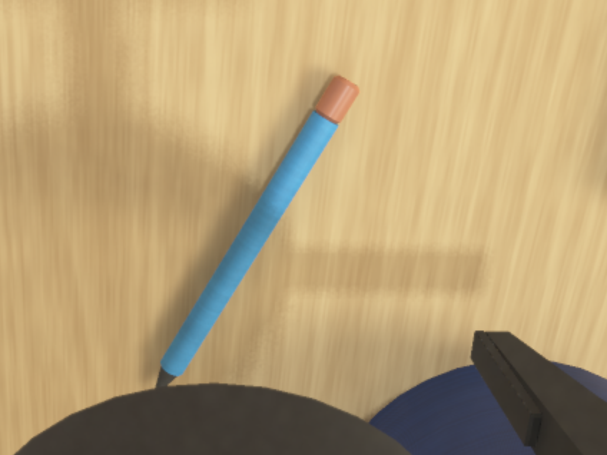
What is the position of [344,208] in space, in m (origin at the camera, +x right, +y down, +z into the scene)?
(0.011, -0.005, 0.182)

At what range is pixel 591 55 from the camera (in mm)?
172

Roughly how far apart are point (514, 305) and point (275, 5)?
0.111 m

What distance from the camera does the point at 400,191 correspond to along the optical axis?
0.594 ft

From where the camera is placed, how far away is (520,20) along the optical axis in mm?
168

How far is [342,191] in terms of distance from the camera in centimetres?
18.0

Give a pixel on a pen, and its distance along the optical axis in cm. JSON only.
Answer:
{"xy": [258, 226], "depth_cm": 17.4}

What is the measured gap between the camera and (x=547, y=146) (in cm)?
18.0

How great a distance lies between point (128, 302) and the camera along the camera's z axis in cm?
18.7

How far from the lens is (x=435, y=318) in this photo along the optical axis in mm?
195

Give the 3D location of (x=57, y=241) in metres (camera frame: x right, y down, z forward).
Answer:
(-0.071, 0.004, 0.180)

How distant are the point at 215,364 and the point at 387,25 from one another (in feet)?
0.363

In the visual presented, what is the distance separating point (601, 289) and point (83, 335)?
156 mm

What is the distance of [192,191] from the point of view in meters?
0.177
